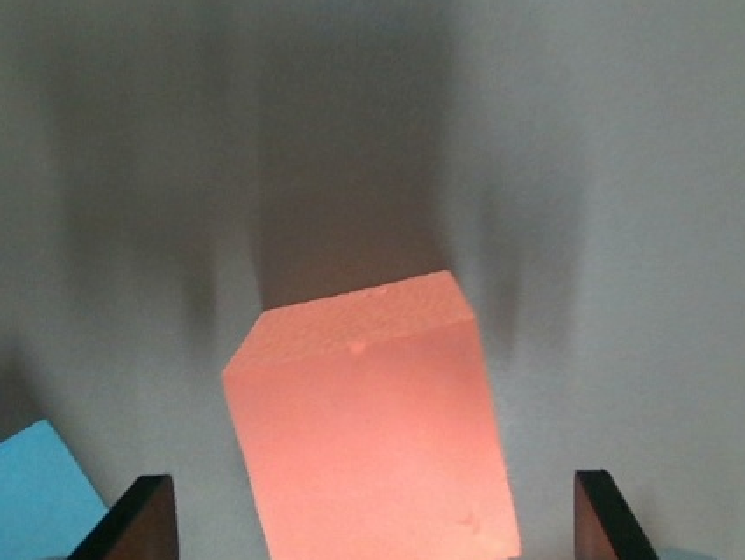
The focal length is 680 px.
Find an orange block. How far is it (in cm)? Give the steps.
Pixel: (356, 390)
Endpoints: (248, 469), (491, 409)
Span in the image = sqrt((491 - 248)^2 + (469 - 409)^2) = 250 px
Real span ≈ 5.7 cm
Distance = focal length * real span / span in the image = 680 * 5.7 / 250 = 15.5 cm
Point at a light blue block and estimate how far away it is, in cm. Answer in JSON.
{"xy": [21, 508], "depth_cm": 18.2}
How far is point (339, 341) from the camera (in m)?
0.159
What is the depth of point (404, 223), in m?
0.209
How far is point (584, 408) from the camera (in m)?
0.222
